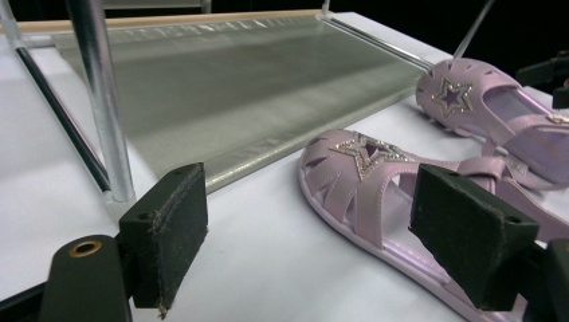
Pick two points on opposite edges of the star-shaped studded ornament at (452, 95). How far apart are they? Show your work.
Real size: about 3.3 cm
Edge pixels: (452, 82), (452, 114)
Apparent size = 114 - 82 = 32 px
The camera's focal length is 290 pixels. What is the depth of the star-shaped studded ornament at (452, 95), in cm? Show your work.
Depth = focal length * real size / apparent size = 290 * 3.3 / 32 = 29.9 cm
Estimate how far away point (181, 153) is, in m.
0.217
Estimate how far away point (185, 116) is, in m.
0.251
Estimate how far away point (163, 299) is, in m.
0.069
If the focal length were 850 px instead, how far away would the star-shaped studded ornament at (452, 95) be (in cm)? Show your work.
Depth = focal length * real size / apparent size = 850 * 3.3 / 32 = 87.7 cm
